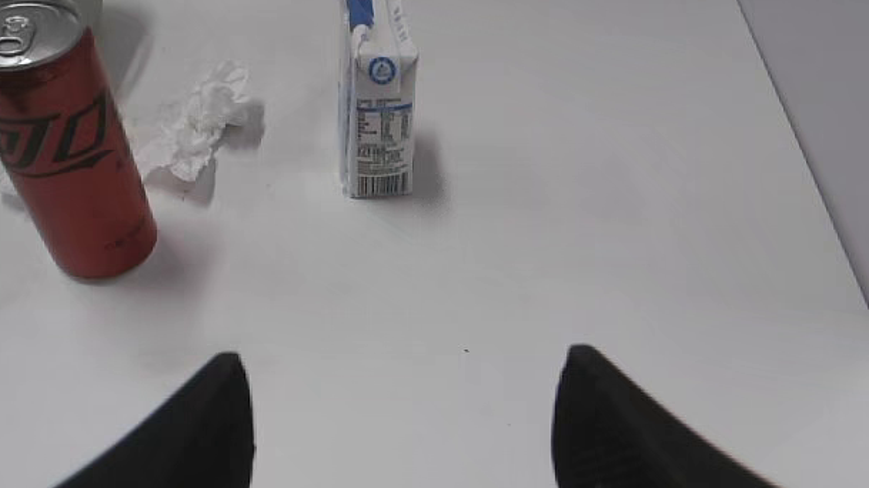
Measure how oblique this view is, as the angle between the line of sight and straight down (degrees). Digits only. 40
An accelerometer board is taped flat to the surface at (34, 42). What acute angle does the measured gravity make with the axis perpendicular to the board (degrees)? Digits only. 7
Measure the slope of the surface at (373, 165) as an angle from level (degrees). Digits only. 88
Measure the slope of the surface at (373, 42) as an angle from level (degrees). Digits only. 6
